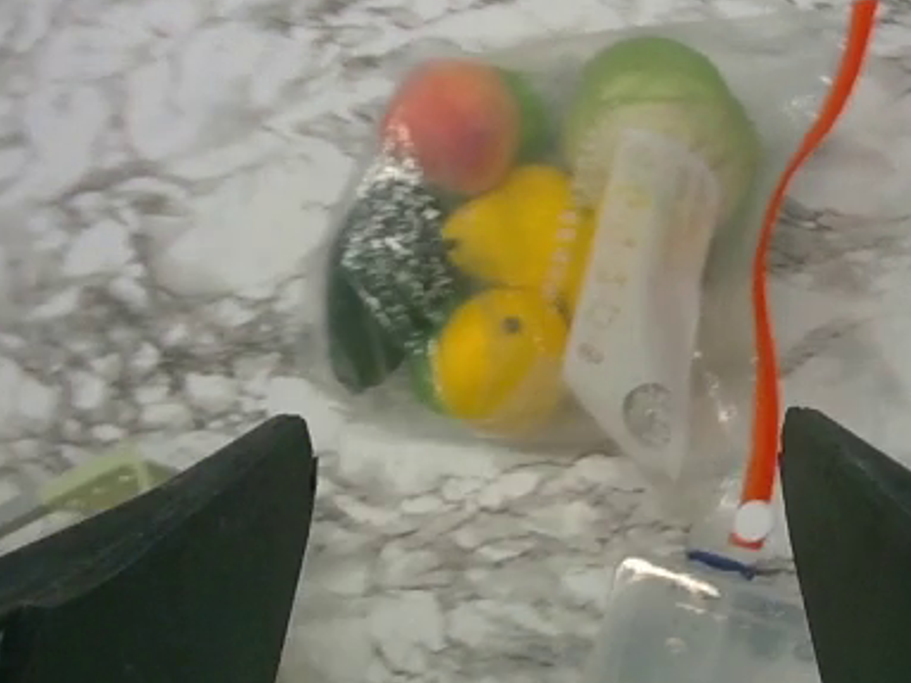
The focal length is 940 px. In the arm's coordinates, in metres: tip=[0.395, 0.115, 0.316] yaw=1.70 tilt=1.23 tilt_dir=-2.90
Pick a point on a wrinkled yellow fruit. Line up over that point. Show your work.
Wrinkled yellow fruit: at (498, 351)
Spot straight below the gripper: (739, 550)
Error right in the image: about -0.098 m
Error up in the image: about 0.086 m
Image right, in the arm's axes = (cos(yaw), sin(yaw)) = (cos(1.70), sin(1.70)) = (-0.129, 0.992)
Image up, in the arm's axes = (-sin(yaw), cos(yaw)) = (-0.992, -0.129)
Move = error right * image right + error up * image up = -0.098 * (-0.129, 0.992) + 0.086 * (-0.992, -0.129) = (-0.073, -0.108) m
Goal = tip + move = (0.395, 0.115) + (-0.073, -0.108) = (0.322, 0.007) m
Distance to move = sqrt((-0.073)^2 + (-0.108)^2) = 0.130 m
Lined up before moving (within 0.02 m)? 0.130 >= 0.02, so no
